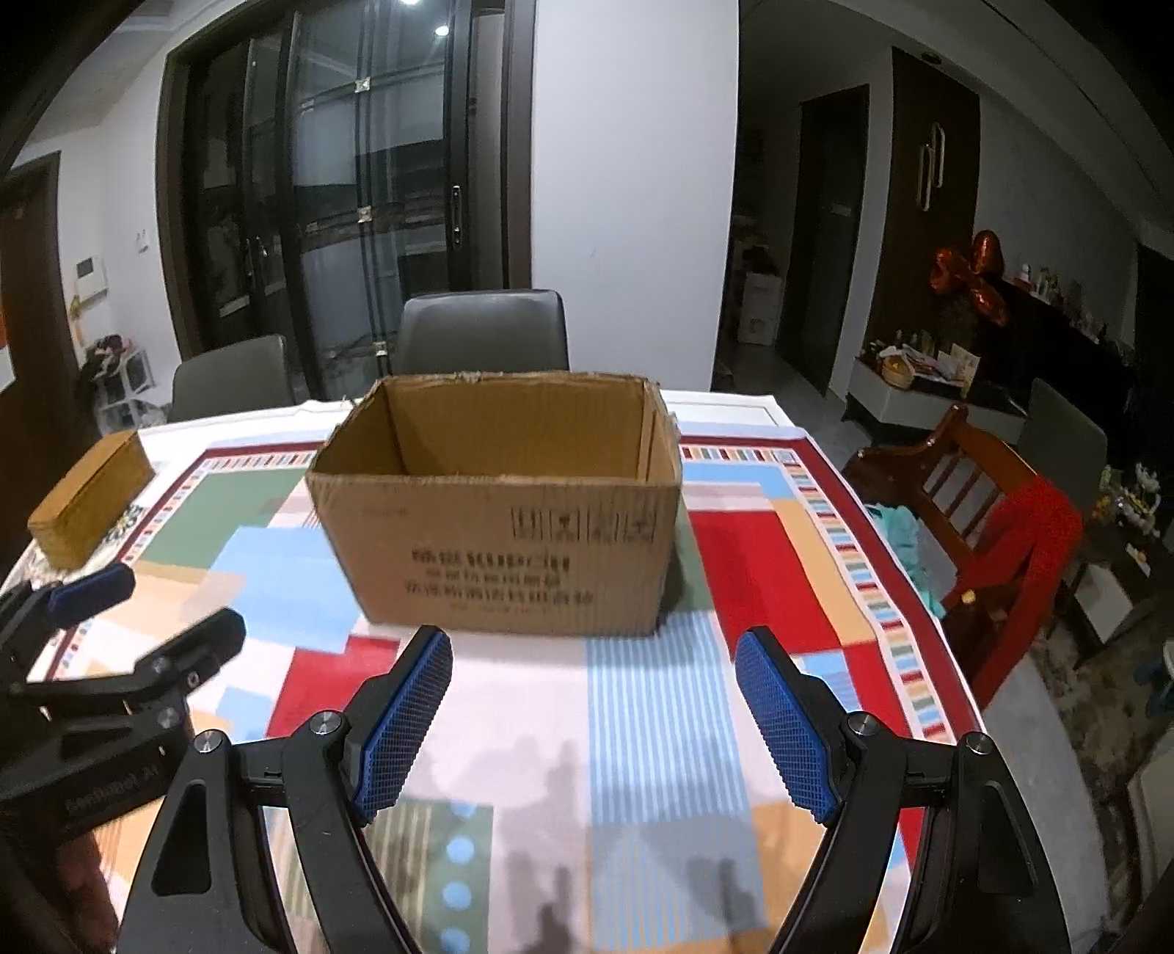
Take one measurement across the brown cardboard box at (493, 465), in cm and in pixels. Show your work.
True size ≈ 20.0 cm
Edge pixels: (493, 374), (493, 630)
Apparent size = 630 − 374 = 256 px
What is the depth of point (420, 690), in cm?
9.1
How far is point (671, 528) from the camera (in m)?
0.258
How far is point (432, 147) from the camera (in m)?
1.028
